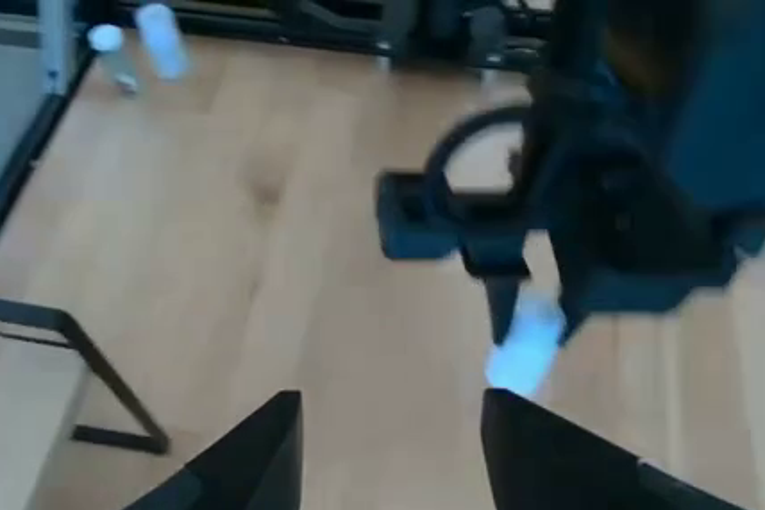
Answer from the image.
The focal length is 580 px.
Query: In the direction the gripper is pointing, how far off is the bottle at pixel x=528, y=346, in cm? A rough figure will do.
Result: 19
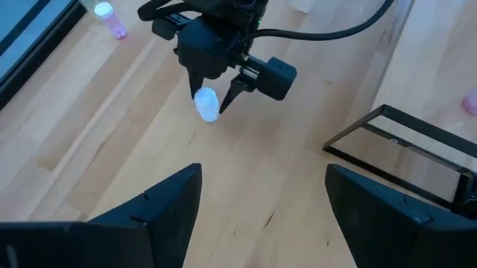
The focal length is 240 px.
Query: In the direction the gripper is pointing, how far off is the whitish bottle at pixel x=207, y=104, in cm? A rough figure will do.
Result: 25
